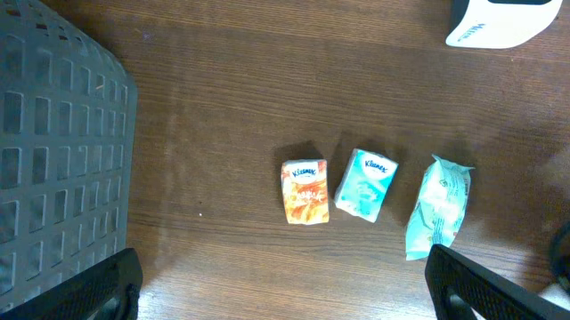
What side-to-side motion aligns the claw with the white barcode scanner at (x=493, y=23)? Roughly is fine.
Answer:
right by 0.22 meters
What side-to-side motion aligns the claw with the teal pouch at (x=436, y=219)? Roughly is fine.
Answer:
right by 0.17 meters
What side-to-side motion aligns the claw with the teal tissue pack at (x=370, y=169)? Roughly is fine.
Answer:
right by 0.10 meters
What side-to-side motion aligns the claw with the orange pack at (x=304, y=172)? Roughly is fine.
Answer:
right by 0.02 meters
Compute the distance along the gripper's forward axis from the finger tips to the orange pack at (x=304, y=172). Roughly is fine.
Answer:
~0.23 meters
